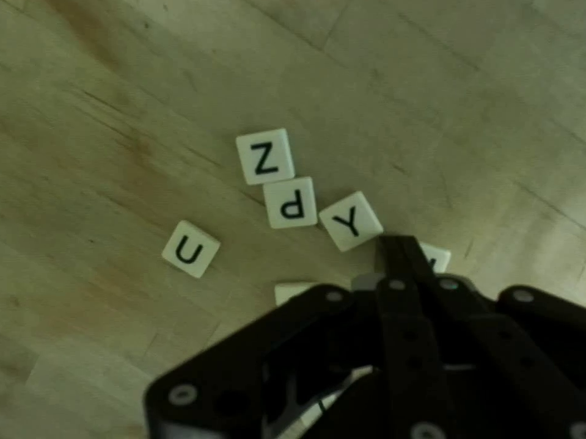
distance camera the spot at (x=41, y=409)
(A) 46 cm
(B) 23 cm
B
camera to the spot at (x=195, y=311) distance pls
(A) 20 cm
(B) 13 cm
A
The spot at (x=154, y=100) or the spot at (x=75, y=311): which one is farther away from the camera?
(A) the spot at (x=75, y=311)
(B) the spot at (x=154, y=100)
A
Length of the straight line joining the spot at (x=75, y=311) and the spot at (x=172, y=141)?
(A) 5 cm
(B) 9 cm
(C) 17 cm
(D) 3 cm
B
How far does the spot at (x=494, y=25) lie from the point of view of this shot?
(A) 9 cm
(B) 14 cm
B
